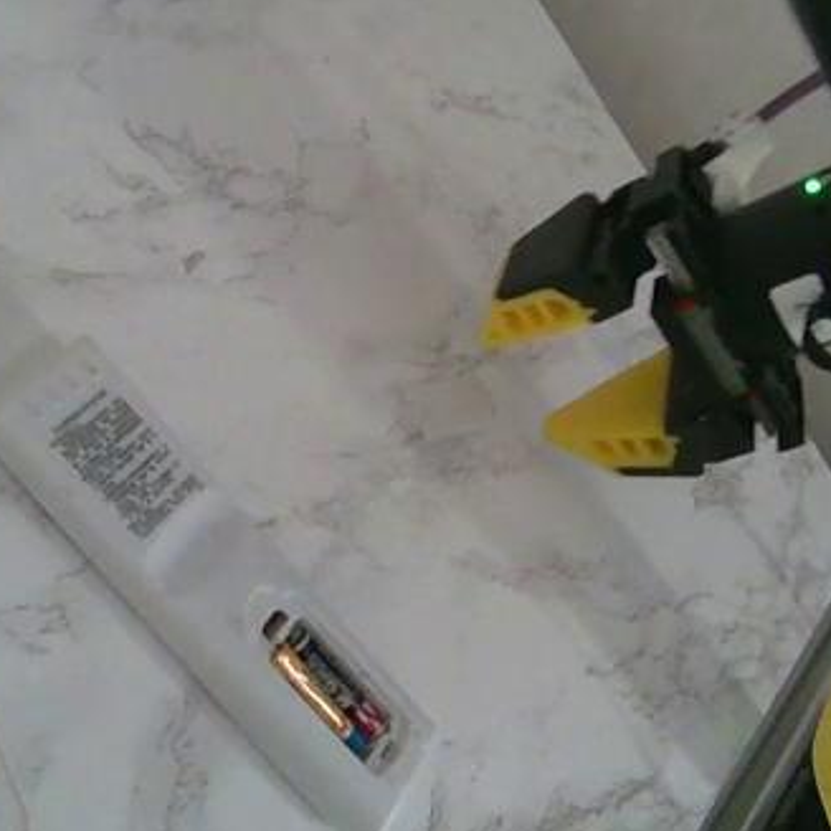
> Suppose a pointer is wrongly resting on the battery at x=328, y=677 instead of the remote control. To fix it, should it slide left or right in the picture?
left
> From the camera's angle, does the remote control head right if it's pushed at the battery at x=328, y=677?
yes
